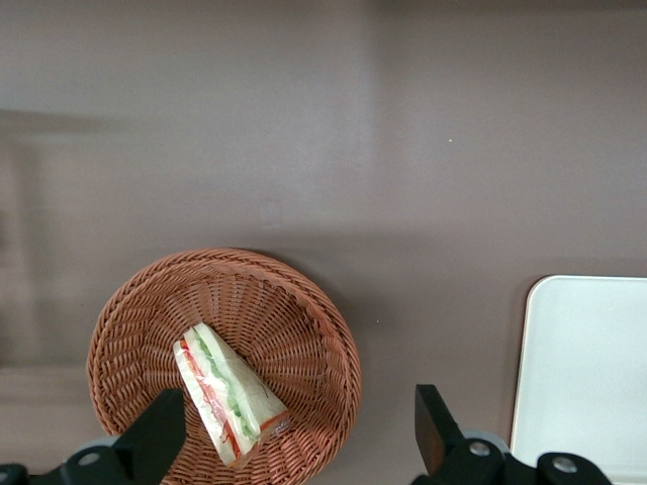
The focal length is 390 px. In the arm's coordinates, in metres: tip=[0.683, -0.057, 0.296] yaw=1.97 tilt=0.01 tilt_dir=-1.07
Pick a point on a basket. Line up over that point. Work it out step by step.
Basket: pixel (268, 310)
Spot straight below the gripper: (316, 250)
Offset right in the image ≈ -0.057 m
Offset up in the image ≈ -0.068 m
Image right, in the arm's axes = (cos(yaw), sin(yaw)) = (cos(1.97), sin(1.97)) = (-0.389, 0.921)
Image up, in the arm's axes = (-sin(yaw), cos(yaw)) = (-0.921, -0.389)
Move = offset right × image right + offset up × image up = -0.057 × (-0.389, 0.921) + (-0.068) × (-0.921, -0.389) = (0.085, -0.026) m
Goal = tip + move = (0.683, -0.057) + (0.085, -0.026) = (0.768, -0.083) m
Length of the move = √(0.085² + (-0.026)²) = 0.089 m
Lined up before moving (within 0.02 m)? 0.089 ≥ 0.02, so no
